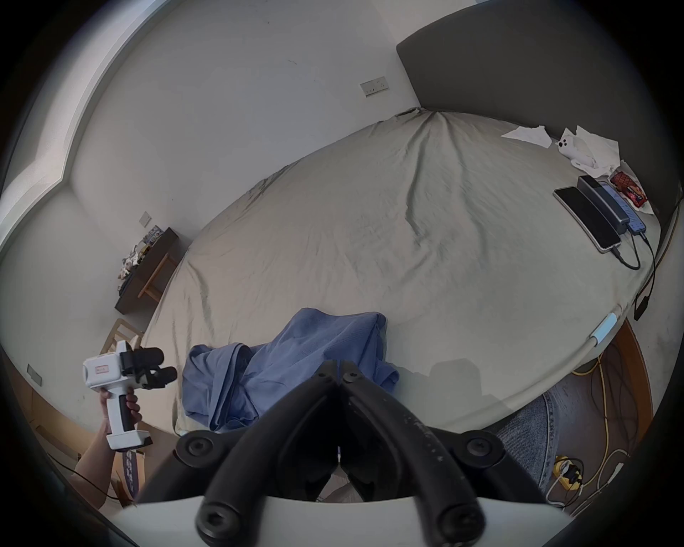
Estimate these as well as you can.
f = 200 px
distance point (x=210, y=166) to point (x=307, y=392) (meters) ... 1.67
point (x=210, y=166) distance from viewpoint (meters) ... 1.15
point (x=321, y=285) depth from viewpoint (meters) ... 0.34
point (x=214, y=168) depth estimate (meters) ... 1.16
